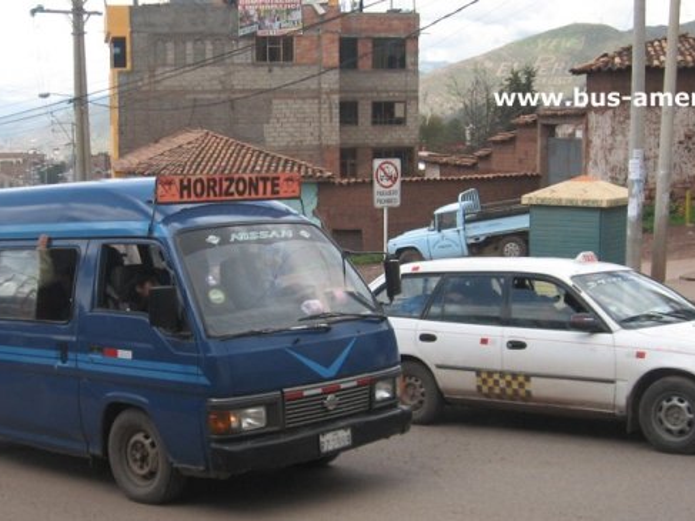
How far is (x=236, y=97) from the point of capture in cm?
6168

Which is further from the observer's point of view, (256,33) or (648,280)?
(256,33)

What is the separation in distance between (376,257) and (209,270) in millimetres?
26357

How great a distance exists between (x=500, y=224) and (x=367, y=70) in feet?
129

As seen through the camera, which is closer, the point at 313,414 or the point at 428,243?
the point at 313,414

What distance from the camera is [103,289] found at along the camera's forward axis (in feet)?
25.1

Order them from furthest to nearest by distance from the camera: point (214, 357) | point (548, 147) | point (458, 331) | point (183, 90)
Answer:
point (183, 90) > point (548, 147) > point (458, 331) > point (214, 357)

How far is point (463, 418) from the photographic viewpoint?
34.2 ft

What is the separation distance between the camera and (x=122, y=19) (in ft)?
201

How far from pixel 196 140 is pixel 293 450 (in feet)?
108

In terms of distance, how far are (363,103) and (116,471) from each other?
58934mm

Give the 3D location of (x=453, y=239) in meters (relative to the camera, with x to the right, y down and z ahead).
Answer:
(2.75, -0.56, 28.61)

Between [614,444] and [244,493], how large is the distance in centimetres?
314

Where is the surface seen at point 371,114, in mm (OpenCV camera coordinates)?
(1449, -8731, 65724)

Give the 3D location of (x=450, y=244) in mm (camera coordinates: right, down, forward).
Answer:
(2671, -409, 28604)

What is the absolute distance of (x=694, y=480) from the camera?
25.1ft

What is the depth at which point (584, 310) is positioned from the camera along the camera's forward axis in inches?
358

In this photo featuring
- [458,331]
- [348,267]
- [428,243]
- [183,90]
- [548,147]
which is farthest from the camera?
[183,90]

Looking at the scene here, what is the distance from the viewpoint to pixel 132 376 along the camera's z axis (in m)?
7.28

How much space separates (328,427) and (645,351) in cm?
283

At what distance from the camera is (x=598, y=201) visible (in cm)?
1900

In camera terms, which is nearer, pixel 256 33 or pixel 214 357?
pixel 214 357

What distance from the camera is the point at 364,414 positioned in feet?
24.6
